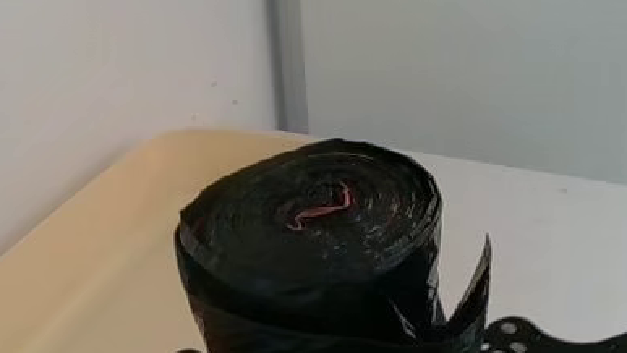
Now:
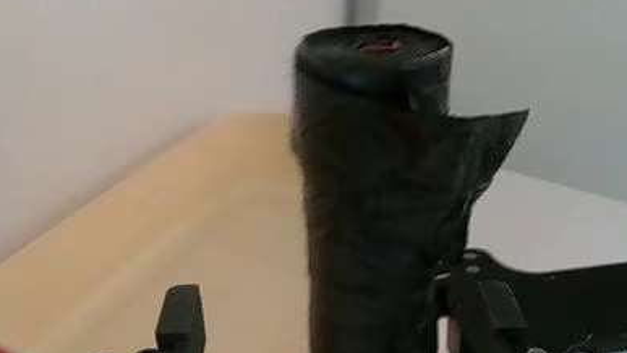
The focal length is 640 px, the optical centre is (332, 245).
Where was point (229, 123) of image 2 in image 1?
[153, 144]
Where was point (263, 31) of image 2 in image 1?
[180, 41]
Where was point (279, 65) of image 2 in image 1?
[203, 74]
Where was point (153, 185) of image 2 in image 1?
[78, 220]
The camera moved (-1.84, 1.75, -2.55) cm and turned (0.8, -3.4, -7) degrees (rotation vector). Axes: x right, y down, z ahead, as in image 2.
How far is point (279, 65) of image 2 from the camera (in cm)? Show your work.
Same point in image 1: (203, 74)
Lens distortion: small
Without the rotation = (203, 74) rotated by (-0.8, 3.4, 7) degrees = (263, 73)
Shift in x = 263 − 279 = -16 px
Pixels from centre = 263 − 332 = -69 px
Depth = (focal length × move right − pixels from centre × move ahead) / shift = (640 × (-1.84) − (-69) × (-2.55)) / (-16) = (-1177.6 − 175.95) / (-16) = -1353.55 / (-16) = 84.6 cm
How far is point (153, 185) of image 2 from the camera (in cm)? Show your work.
Same point in image 1: (78, 220)
Lens distortion: small
Without the rotation = (78, 220) rotated by (-0.8, 3.4, 7) degrees = (125, 202)
Shift in x = 125 − 153 = -28 px
Pixels from centre = 125 − 332 = -207 px
Depth = (focal length × move right − pixels from centre × move ahead) / shift = (640 × (-1.84) − (-207) × (-2.55)) / (-28) = (-1177.6 − 527.85) / (-28) = -1705.45 / (-28) = 60.9 cm
